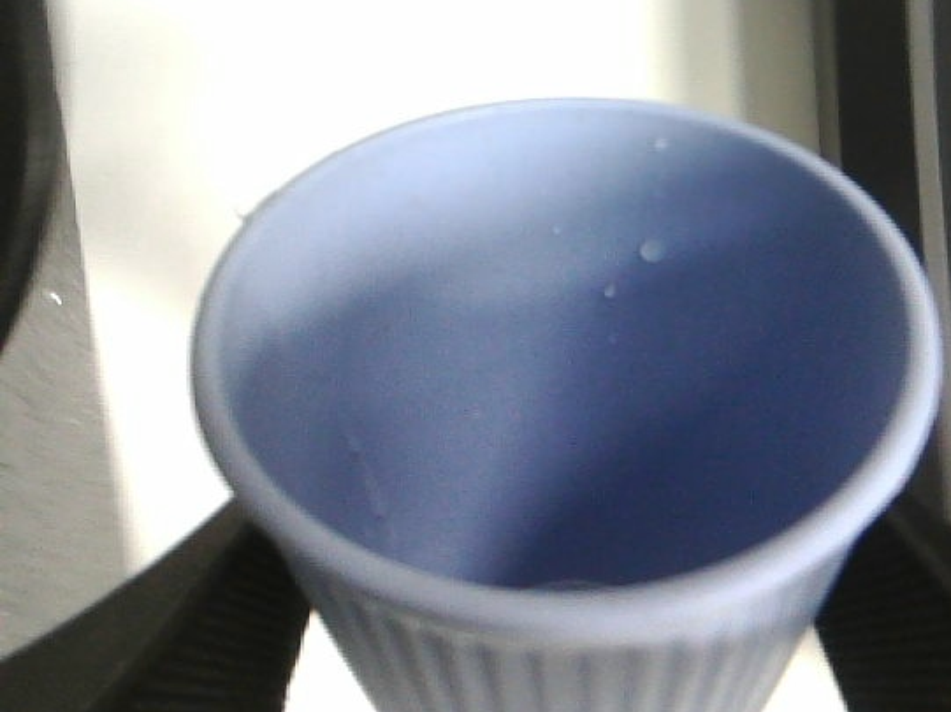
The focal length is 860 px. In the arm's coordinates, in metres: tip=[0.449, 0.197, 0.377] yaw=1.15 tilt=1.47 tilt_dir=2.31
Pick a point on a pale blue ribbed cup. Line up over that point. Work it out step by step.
Pale blue ribbed cup: pixel (568, 377)
Where the gripper would land: (364, 558)
Error right in the image ≈ 0.002 m
Error up in the image ≈ 0.027 m
Image right, in the arm's axes = (cos(yaw), sin(yaw)) = (cos(1.15), sin(1.15)) = (0.408, 0.913)
Image up, in the arm's axes = (-sin(yaw), cos(yaw)) = (-0.913, 0.408)
Move = error right * image right + error up * image up = 0.002 * (0.408, 0.913) + 0.027 * (-0.913, 0.408) = (-0.024, 0.013) m
Goal = tip + move = (0.449, 0.197) + (-0.024, 0.013) = (0.425, 0.210) m
Distance to move = sqrt((-0.024)^2 + 0.013^2) = 0.027 m
Lined up before moving (within 0.02 m)? 0.027 >= 0.02, so no
